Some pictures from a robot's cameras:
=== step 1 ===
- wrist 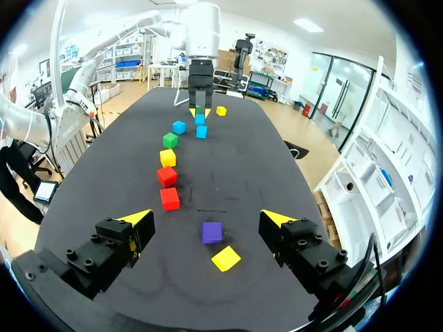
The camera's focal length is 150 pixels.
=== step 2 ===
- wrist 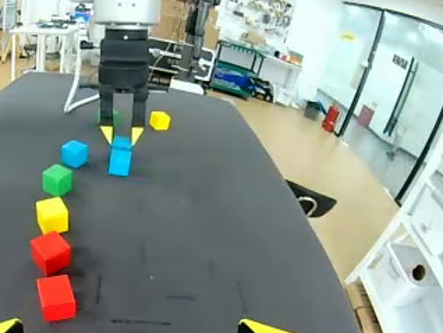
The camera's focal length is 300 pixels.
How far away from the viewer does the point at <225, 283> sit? Around 12.8 inches.
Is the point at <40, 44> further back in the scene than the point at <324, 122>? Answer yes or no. No.
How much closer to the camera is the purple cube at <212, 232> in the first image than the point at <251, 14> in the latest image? 167.4 inches.
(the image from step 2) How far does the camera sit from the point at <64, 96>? Around 25.5 inches.
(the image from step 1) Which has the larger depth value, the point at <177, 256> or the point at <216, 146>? The point at <216, 146>.
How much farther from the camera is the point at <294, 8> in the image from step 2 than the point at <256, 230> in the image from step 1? 168.1 inches.
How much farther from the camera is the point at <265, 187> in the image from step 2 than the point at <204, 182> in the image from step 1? 9.1 inches.
